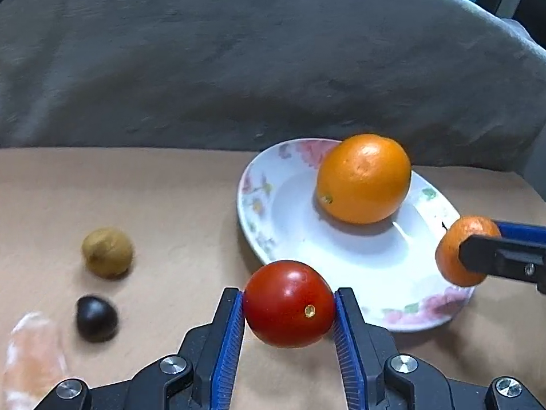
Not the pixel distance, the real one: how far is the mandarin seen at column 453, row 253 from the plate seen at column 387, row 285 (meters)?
Going straight from the mandarin seen at column 453, row 253 to the plate seen at column 387, row 285 covers 0.069 m.

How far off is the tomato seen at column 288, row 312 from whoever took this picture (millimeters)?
The tomato seen at column 288, row 312 lies at roughly 101 mm from the camera.

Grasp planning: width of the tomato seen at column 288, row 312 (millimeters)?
To grasp the tomato seen at column 288, row 312, the gripper must open about 30 mm.

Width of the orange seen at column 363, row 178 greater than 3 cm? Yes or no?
yes

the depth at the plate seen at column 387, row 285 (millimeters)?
The range from the camera to the plate seen at column 387, row 285 is 229 mm.

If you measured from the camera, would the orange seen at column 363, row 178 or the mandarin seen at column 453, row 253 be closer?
Between the orange seen at column 363, row 178 and the mandarin seen at column 453, row 253, the one closer to the camera is the mandarin.

